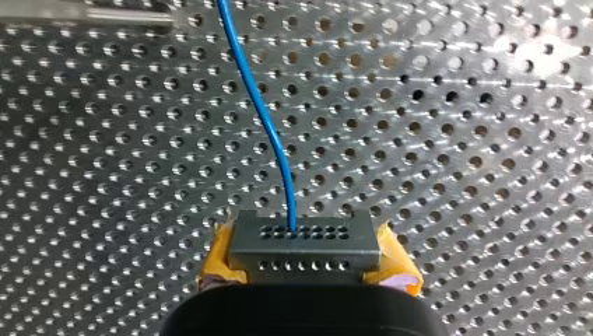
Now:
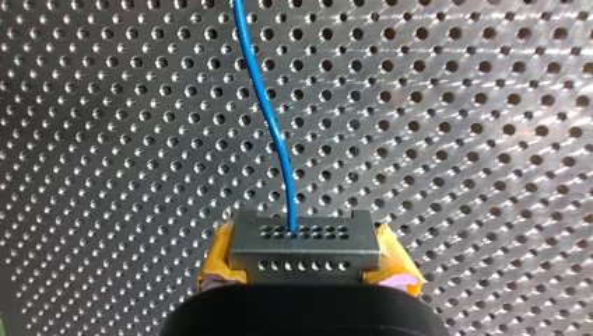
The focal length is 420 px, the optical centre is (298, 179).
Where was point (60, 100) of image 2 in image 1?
out of view
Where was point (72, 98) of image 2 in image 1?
out of view
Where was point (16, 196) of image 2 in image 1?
out of view
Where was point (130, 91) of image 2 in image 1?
out of view
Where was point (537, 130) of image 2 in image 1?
hidden
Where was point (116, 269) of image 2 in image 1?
out of view
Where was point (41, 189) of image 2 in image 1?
out of view
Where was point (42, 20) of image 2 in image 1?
out of view
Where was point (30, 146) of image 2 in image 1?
out of view
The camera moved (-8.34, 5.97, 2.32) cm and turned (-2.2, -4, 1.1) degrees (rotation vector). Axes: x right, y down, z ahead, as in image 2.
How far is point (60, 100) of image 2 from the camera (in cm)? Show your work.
Match in image 1: out of view, so can't triangulate
Depth ~ 33.7 cm
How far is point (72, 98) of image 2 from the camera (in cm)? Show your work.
Match in image 1: out of view, so can't triangulate
Depth ~ 33.3 cm
